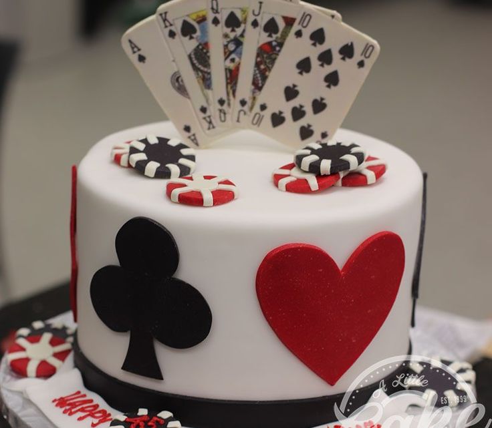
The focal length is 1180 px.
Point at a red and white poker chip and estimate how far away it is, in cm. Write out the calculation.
Position in the image: (201, 190)
Endpoints: (166, 189), (237, 191)
Size in the image = sqrt((237 - 166)^2 + (191 - 189)^2) = 71 px
Real size: about 4.1 cm
Distance from the camera = focal length * real size / size in the image = 1180 * 4.1 / 71 = 68.1 cm
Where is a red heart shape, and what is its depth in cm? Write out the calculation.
Position in the image: (329, 300)
Endpoints: (273, 330), (404, 257)
Size in the image = sqrt((404 - 273)^2 + (330 - 257)^2) = 150 px
Real size: about 8.7 cm
Distance from the camera = focal length * real size / size in the image = 1180 * 8.7 / 150 = 68.4 cm
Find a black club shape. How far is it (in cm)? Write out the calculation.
Position in the image: (149, 297)
Endpoints: (130, 220), (162, 378)
Size in the image = sqrt((162 - 130)^2 + (378 - 220)^2) = 161 px
Real size: about 9.5 cm
Distance from the camera = focal length * real size / size in the image = 1180 * 9.5 / 161 = 69.6 cm
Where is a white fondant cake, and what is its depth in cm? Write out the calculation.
Position in the image: (240, 258)
Endpoints: (79, 277), (416, 242)
Size in the image = sqrt((416 - 79)^2 + (277 - 242)^2) = 339 px
Real size: about 19.9 cm
Distance from the camera = focal length * real size / size in the image = 1180 * 19.9 / 339 = 69.3 cm
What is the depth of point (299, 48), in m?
0.748
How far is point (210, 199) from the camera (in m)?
0.671
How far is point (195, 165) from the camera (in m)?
0.732
